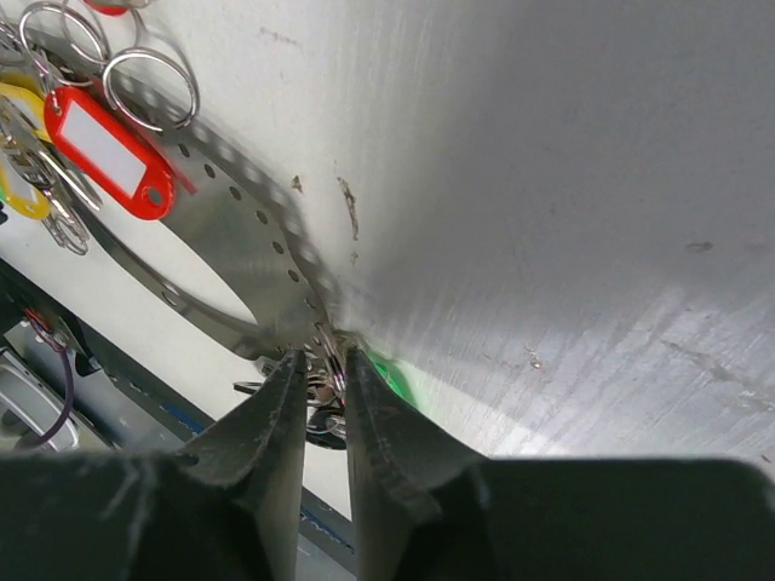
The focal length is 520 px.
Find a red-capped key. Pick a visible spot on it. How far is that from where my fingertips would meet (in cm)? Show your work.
Where the fingertips would meet: at (325, 357), depth ≈ 14.9 cm
Red-capped key: at (109, 151), depth ≈ 15.3 cm
Forward = object depth - fingertip depth = 15.3 - 14.9 = 0.4 cm
Right of the fingertips ≈ -6.4 cm
Down from the fingertips ≈ -6.0 cm
Total distance = √(forward² + right² + down²) = √(0.4² + (-6.4)² + (-6.0)²) = 8.8 cm
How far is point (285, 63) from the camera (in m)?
0.107
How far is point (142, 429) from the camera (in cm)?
56.9
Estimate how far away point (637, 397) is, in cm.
10.7
